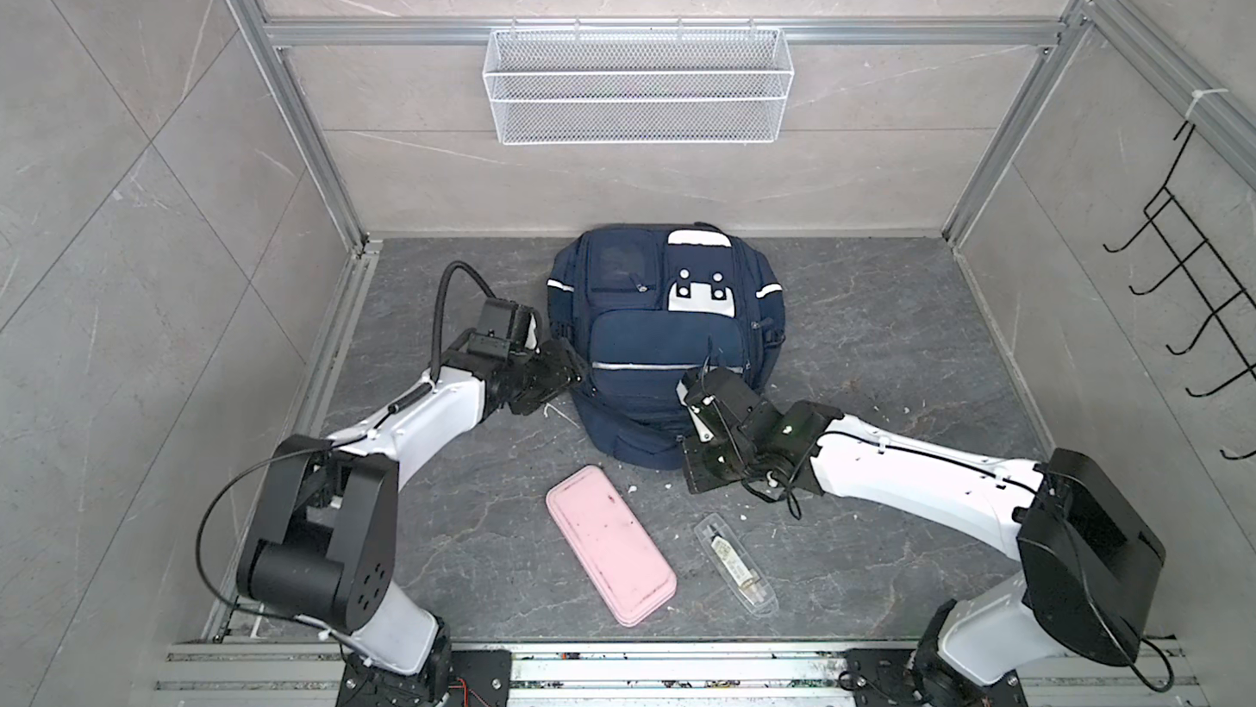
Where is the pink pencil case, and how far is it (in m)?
(630, 572), 0.809 m
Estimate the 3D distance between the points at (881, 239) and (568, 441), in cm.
73.0
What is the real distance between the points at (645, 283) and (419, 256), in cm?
45.8
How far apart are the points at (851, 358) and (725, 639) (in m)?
0.492
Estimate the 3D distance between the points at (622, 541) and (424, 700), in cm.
28.6
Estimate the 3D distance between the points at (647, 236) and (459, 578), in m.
0.610
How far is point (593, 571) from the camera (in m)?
0.812
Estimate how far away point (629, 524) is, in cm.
84.8
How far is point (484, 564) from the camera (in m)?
0.844
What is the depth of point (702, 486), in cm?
74.7
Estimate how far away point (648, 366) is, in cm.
96.0
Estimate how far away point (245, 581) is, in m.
0.456
